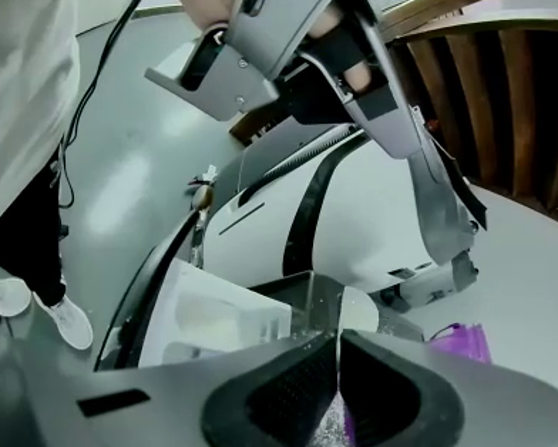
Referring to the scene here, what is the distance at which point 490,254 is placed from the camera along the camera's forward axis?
99.5cm

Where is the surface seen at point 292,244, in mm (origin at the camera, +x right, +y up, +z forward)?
(33, -53, 553)

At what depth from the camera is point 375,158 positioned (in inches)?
17.34

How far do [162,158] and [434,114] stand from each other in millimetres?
1708

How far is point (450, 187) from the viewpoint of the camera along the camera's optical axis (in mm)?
371

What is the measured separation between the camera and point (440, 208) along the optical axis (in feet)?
1.20

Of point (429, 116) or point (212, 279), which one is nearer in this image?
point (212, 279)

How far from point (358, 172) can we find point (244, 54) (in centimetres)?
42.8

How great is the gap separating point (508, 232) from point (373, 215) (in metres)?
1.41

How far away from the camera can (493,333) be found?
2.661ft

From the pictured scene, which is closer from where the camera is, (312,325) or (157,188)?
(312,325)

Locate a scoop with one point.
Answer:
(358, 311)

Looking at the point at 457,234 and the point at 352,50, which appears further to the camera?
the point at 457,234

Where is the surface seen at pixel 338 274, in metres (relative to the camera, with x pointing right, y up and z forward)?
(0.145, -0.129, 0.520)

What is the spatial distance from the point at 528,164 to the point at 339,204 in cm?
140.6

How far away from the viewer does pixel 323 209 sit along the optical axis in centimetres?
50.9

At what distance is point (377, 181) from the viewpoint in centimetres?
42.7

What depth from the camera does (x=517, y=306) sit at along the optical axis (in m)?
0.74
